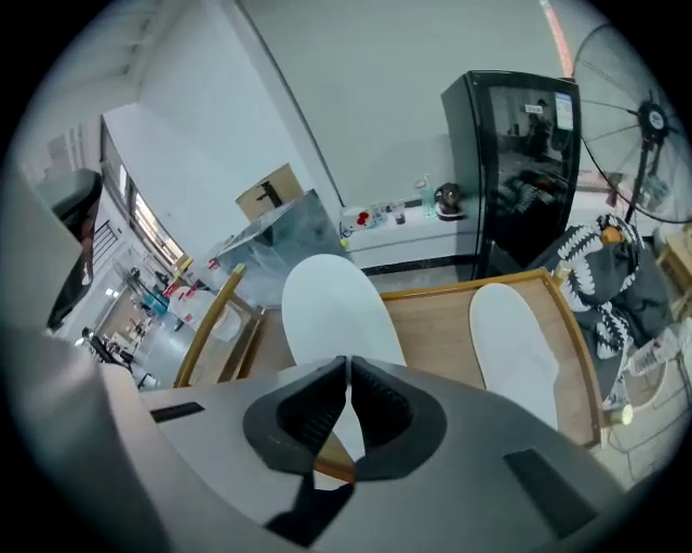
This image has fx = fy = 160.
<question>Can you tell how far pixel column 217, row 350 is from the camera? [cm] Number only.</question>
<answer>116</answer>
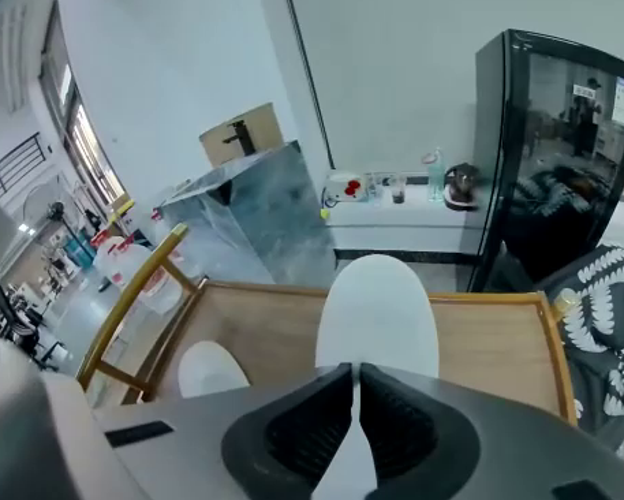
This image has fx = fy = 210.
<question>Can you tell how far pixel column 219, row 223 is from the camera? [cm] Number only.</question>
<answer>73</answer>
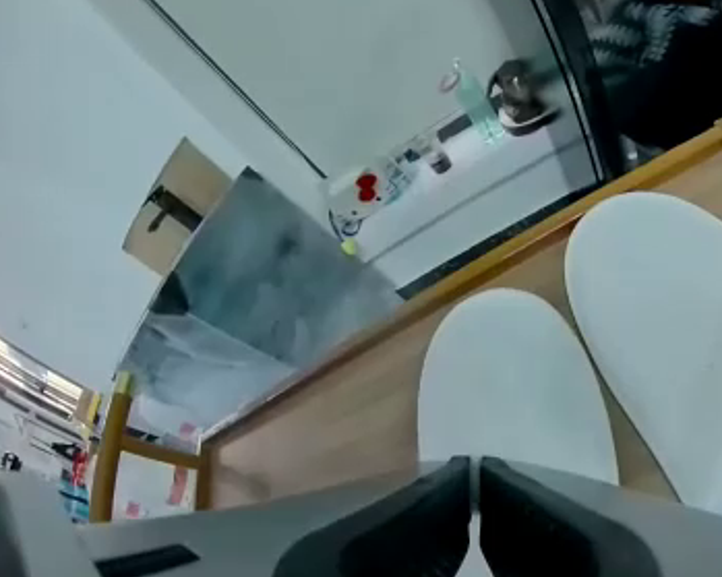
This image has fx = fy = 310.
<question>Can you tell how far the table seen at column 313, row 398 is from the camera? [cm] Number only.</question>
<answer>29</answer>
